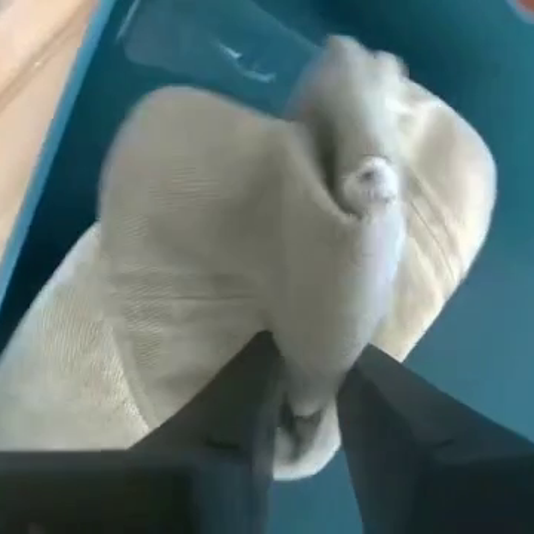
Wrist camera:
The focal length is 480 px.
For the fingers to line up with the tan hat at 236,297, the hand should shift 1.7 cm left.
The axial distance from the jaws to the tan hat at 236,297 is 0.7 cm.
